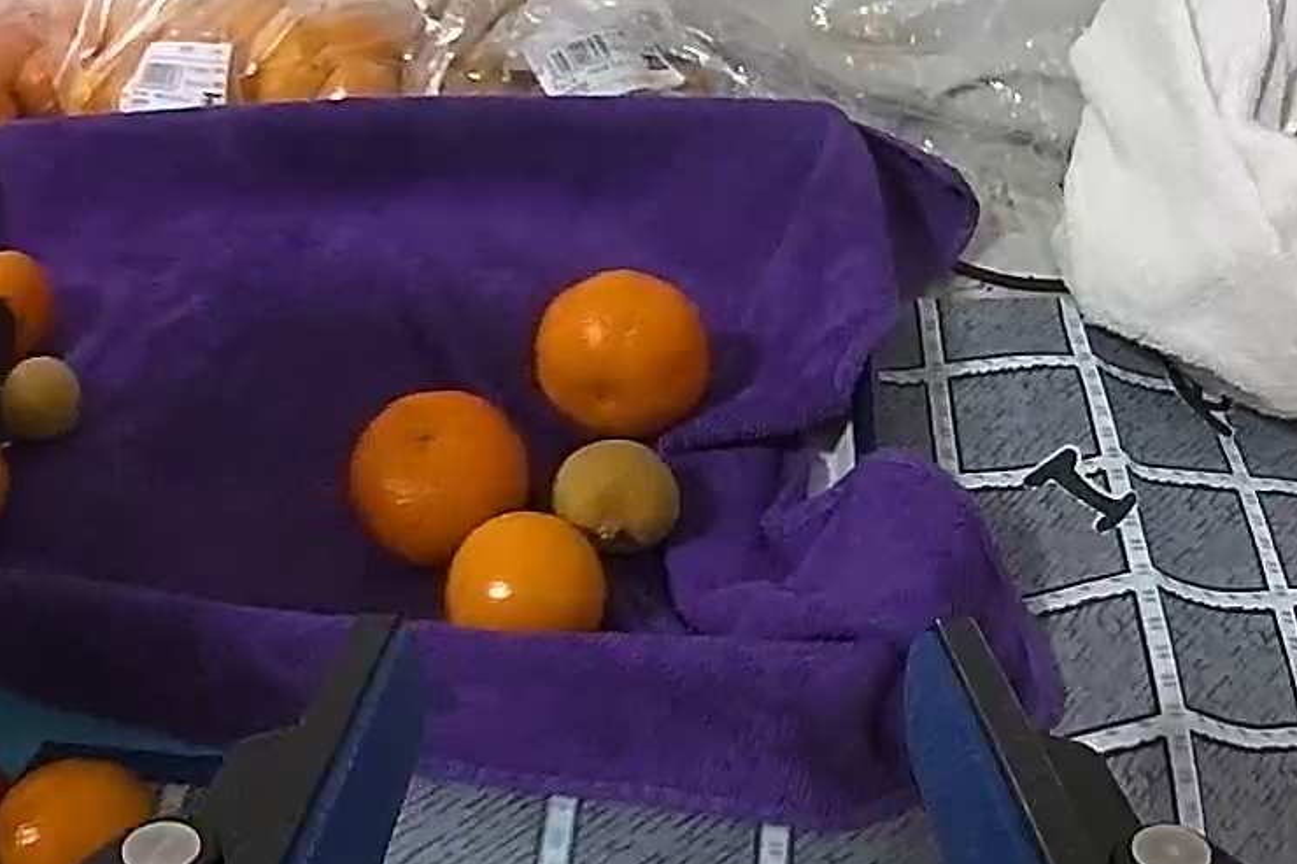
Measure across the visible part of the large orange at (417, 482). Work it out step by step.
Real size ≈ 4.1 cm
Edge pixels: (364, 523), (505, 416)
Apparent size = √((505 - 364)² + (523 - 416)²) = 177 px
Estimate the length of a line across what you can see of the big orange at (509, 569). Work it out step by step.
Real size ≈ 3.2 cm
Edge pixels: (449, 568), (604, 572)
Apparent size = √((604 - 449)² + (572 - 568)²) = 155 px
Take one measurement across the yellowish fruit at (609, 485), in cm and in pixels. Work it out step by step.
Real size ≈ 2.8 cm
Edge pixels: (570, 456), (671, 532)
Apparent size = √((671 - 570)² + (532 - 456)²) = 126 px
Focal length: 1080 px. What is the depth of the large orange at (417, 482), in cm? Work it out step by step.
Depth = focal length · real size / apparent size = 1080 · 4.1 / 177 = 25.0 cm
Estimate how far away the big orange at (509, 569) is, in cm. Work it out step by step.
Depth = focal length · real size / apparent size = 1080 · 3.2 / 155 = 22.3 cm
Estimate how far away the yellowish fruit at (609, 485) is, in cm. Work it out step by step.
Depth = focal length · real size / apparent size = 1080 · 2.8 / 126 = 24.0 cm
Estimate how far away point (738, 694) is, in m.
0.190
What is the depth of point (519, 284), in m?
0.324
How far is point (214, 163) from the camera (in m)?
0.355
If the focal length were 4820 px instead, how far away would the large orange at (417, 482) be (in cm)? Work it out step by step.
Depth = focal length · real size / apparent size = 4820 · 4.1 / 177 = 111.6 cm
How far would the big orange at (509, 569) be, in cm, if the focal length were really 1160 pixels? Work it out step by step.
Depth = focal length · real size / apparent size = 1160 · 3.2 / 155 = 23.9 cm
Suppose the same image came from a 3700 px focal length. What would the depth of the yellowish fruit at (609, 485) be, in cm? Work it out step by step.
Depth = focal length · real size / apparent size = 3700 · 2.8 / 126 = 82.2 cm
